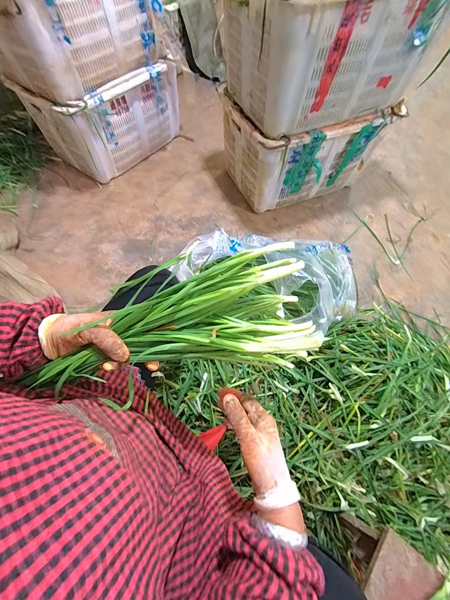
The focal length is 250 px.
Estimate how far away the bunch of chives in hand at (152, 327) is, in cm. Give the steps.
Endpoints: (17, 380), (323, 338)
Actual span ~ 41.5 cm
Span in the image = sqrt((323 - 17)**2 + (380 - 338)**2) = 309 px
Depth = focal length * actual span / span in the image = 250 * 41.5 / 309 = 33.6 cm
